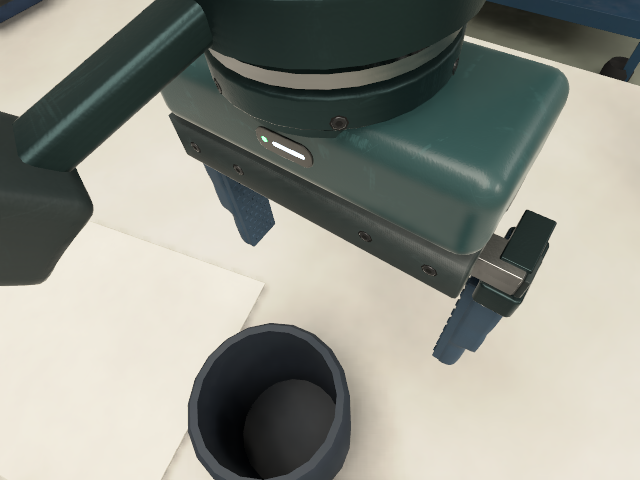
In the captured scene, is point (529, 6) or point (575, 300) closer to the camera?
point (575, 300)

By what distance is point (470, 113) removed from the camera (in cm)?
8.9

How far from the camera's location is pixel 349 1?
6.3 centimetres

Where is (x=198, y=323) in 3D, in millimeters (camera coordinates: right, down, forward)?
(-109, 75, 367)

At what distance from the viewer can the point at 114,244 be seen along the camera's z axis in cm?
42.2

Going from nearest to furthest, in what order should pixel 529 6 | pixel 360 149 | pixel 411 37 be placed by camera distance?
pixel 411 37 < pixel 360 149 < pixel 529 6

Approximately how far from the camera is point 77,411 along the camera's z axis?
333 mm

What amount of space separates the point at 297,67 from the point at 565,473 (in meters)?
0.342

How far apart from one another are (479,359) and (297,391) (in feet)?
0.497

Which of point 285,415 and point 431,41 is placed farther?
point 285,415

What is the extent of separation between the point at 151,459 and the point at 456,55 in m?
0.341

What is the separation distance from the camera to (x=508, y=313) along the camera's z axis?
122 millimetres

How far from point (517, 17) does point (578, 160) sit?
1.917 m

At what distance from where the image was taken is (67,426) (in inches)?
12.86

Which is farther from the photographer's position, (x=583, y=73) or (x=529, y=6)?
(x=529, y=6)

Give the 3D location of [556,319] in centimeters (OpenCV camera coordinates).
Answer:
(20.3, 6.8, 35.0)

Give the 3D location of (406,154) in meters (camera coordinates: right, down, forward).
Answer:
(0.018, -0.018, 0.087)

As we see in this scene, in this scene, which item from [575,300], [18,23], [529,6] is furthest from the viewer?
[529,6]

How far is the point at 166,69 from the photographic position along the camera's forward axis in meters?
0.073

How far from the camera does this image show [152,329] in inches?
14.46

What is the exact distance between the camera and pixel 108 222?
442 mm

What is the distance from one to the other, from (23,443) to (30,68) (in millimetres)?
551
